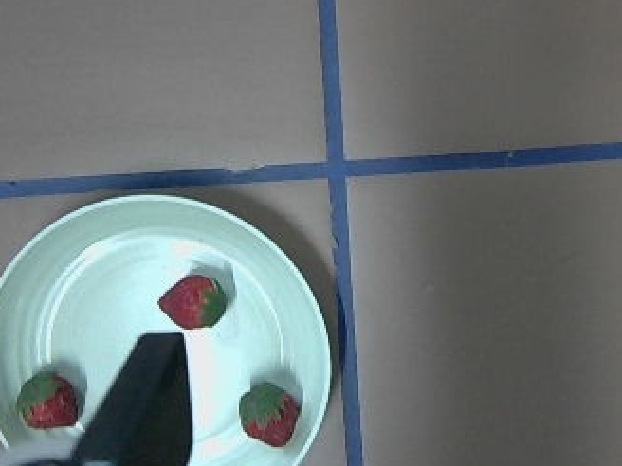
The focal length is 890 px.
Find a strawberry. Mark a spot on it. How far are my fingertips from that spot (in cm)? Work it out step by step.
Where the fingertips would meet: at (452, 354), depth ~ 15.9 cm
Strawberry: at (270, 412), depth ~ 49.1 cm
Ahead = object depth - fingertip depth = 49.1 - 15.9 = 33.2 cm
Right of the fingertips ~ -7.7 cm
Down from the fingertips ~ 11.3 cm
Straight-line distance = sqrt(ahead**2 + right**2 + down**2) = sqrt(33.2**2 + (-7.7)**2 + 11.3**2) = 35.9 cm
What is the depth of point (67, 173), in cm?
51.3
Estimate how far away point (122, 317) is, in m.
0.514
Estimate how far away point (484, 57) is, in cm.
50.2
